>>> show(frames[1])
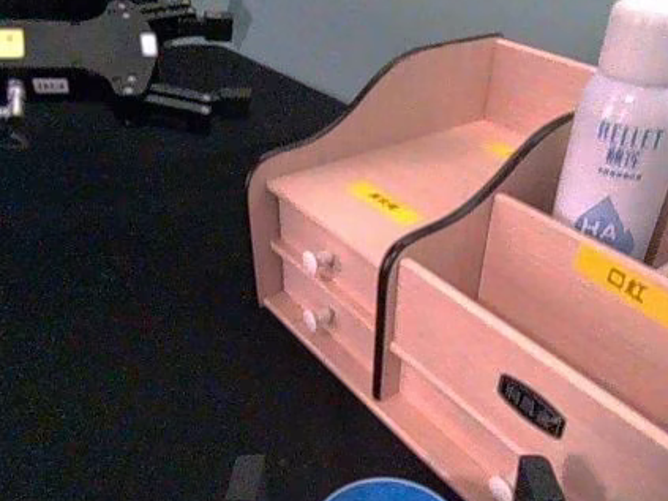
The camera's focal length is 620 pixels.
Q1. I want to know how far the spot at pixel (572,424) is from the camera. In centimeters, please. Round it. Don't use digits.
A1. twenty-one centimetres

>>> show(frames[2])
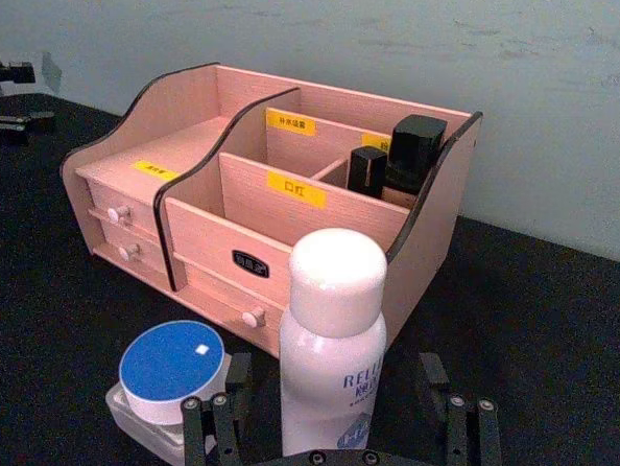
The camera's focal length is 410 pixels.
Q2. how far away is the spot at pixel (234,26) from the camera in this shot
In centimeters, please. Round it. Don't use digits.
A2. fifty-one centimetres

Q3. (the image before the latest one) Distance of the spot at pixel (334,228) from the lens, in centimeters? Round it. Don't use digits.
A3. thirty centimetres

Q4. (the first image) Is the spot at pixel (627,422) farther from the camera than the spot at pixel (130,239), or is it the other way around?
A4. the spot at pixel (130,239)

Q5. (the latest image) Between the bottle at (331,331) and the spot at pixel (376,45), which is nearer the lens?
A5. the bottle at (331,331)

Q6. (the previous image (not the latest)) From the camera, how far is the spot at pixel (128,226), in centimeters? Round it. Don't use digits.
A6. forty-six centimetres

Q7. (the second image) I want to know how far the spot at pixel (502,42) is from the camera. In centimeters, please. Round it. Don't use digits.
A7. thirty-seven centimetres

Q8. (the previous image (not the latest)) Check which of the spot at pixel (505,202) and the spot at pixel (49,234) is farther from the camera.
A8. the spot at pixel (49,234)

